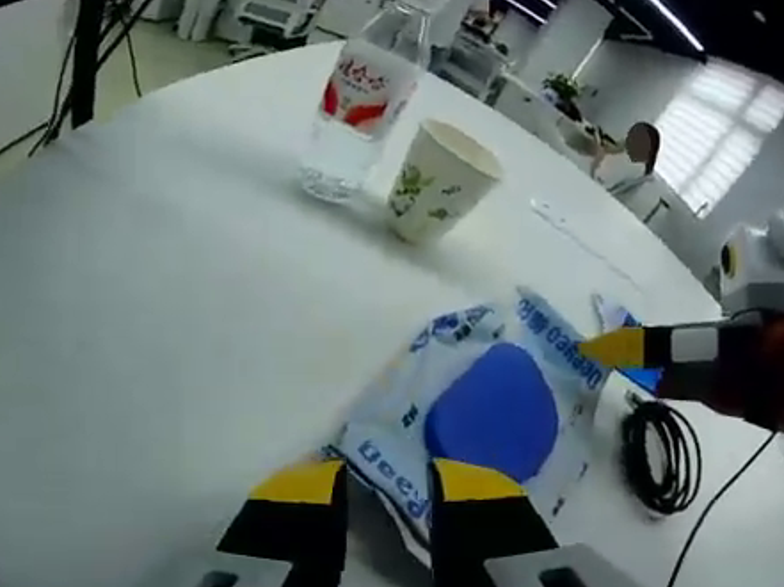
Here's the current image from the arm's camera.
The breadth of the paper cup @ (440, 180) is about fifty-nine millimetres.
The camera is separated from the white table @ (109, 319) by one hundred forty-four millimetres.
